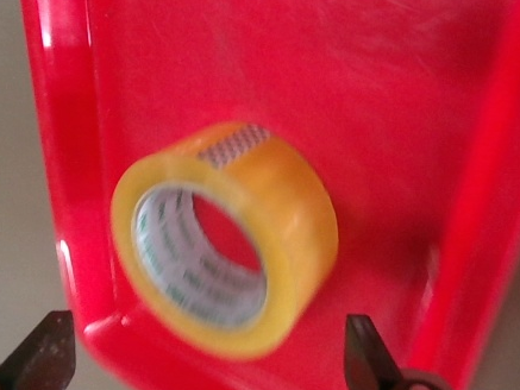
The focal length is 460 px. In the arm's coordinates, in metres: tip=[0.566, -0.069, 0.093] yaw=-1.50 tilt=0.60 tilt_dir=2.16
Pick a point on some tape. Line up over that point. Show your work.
Tape: pixel (230, 309)
Spot straight below the gripper: (275, 256)
Offset right in the picture ≈ -0.033 m
Offset up in the picture ≈ -0.055 m
Picture right, in the arm's axes = (cos(yaw), sin(yaw)) = (cos(-1.50), sin(-1.50)) = (0.071, -0.997)
Picture up, in the arm's axes = (-sin(yaw), cos(yaw)) = (0.997, 0.071)
Move = offset right × picture right + offset up × picture up = -0.033 × (0.071, -0.997) + (-0.055) × (0.997, 0.071) = (-0.057, 0.029) m
New position = tip + move = (0.566, -0.069) + (-0.057, 0.029) = (0.509, -0.040) m
Distance to move = √((-0.057)² + 0.029²) = 0.064 m
Lined up to begin with (within 0.02 m)? 0.064 ≥ 0.02, so no
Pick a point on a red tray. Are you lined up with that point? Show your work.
Red tray: pixel (406, 21)
Spot straight below the gripper: (275, 256)
Offset right in the picture ≈ 0.034 m
Offset up in the picture ≈ 0.097 m
Picture right, in the arm's axes = (cos(yaw), sin(yaw)) = (cos(-1.50), sin(-1.50)) = (0.071, -0.997)
Picture up, in the arm's axes = (-sin(yaw), cos(yaw)) = (0.997, 0.071)
Move = offset right × picture right + offset up × picture up = 0.034 × (0.071, -0.997) + 0.097 × (0.997, 0.071) = (0.099, -0.027) m
New position = tip + move = (0.566, -0.069) + (0.099, -0.027) = (0.665, -0.096) m
Distance to move = √(0.099² + (-0.027)²) = 0.103 m
Lined up (within 0.02 m)? 0.103 ≥ 0.02, so no
